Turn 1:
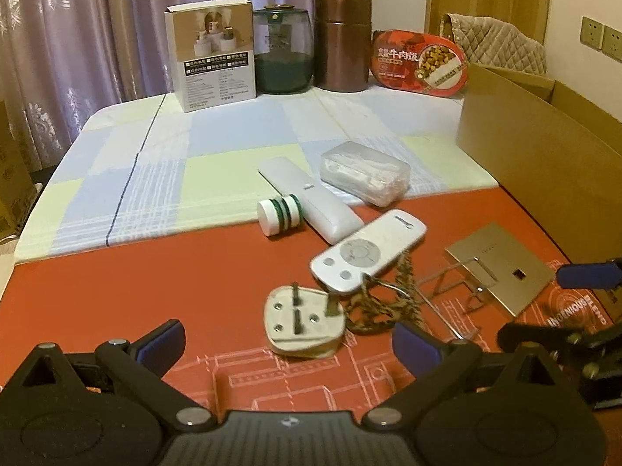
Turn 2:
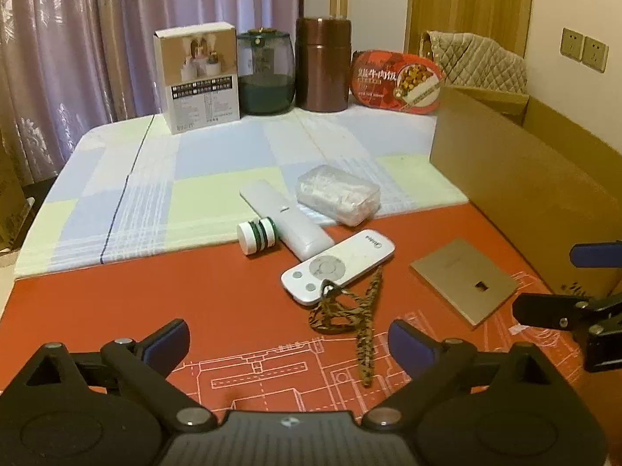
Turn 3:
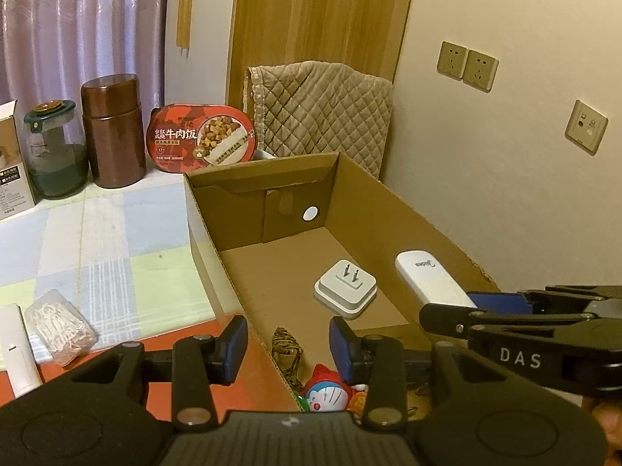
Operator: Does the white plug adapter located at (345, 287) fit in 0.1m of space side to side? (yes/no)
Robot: Yes.
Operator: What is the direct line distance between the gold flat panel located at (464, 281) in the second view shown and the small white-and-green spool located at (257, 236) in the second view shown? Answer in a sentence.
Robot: My estimate is 0.200m.
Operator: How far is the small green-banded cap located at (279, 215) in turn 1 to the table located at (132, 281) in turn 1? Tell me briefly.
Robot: Roughly 0.137m in a straight line.
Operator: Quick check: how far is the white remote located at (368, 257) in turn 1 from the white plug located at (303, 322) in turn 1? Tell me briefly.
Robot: roughly 0.081m
